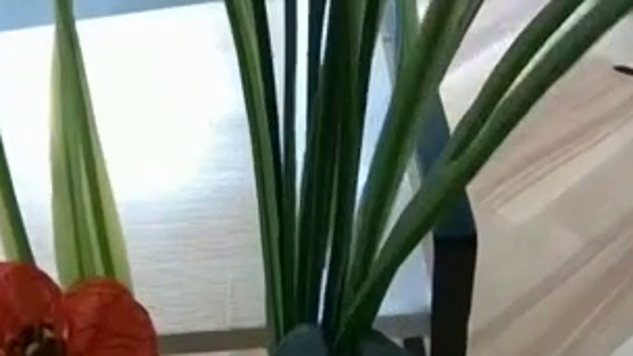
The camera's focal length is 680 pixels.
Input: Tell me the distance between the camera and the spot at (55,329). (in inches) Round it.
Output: 3 inches.
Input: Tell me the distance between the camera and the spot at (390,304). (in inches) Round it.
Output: 8 inches.
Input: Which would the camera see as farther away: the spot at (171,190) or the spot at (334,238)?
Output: The spot at (171,190).
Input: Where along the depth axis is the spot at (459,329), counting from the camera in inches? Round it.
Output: 8 inches.
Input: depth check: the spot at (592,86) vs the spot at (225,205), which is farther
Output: The spot at (592,86).
